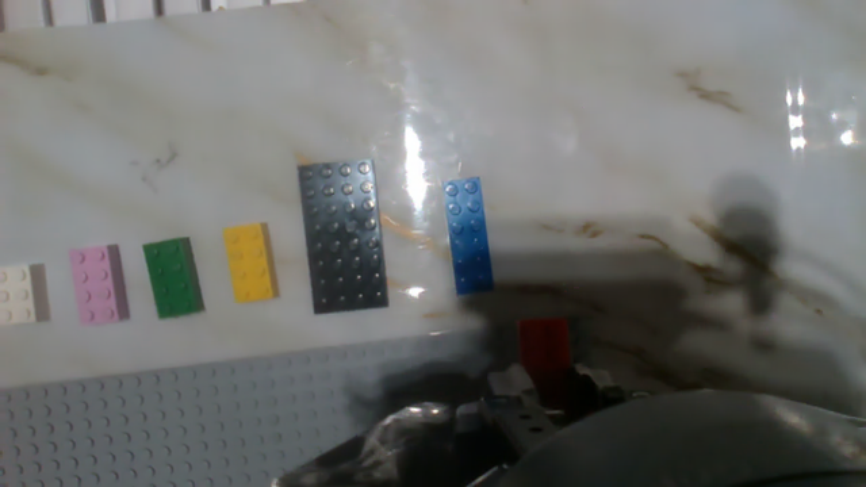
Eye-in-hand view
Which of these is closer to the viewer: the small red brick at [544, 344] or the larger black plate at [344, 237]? the small red brick
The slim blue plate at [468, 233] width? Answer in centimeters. 1.6 centimeters
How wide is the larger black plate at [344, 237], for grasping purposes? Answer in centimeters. 3.2 centimeters
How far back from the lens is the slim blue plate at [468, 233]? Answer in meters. 0.259 meters
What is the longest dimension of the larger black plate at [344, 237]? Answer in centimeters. 6.3 centimeters
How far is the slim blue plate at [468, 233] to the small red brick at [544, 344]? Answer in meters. 0.066 meters
